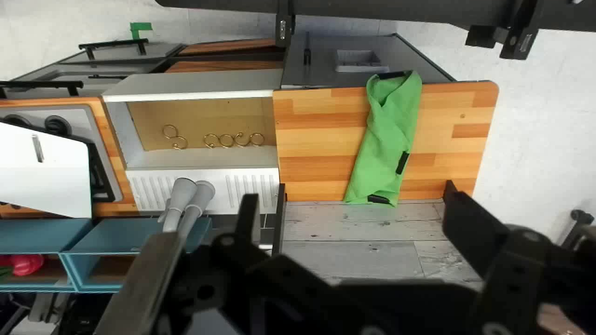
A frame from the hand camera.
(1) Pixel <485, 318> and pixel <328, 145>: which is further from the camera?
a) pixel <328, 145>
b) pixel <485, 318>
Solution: a)
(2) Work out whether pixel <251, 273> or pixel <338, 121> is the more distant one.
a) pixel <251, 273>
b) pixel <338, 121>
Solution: b)
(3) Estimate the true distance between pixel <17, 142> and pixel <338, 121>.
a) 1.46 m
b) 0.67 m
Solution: b)
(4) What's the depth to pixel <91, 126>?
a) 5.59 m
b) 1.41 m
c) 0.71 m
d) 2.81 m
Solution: c)
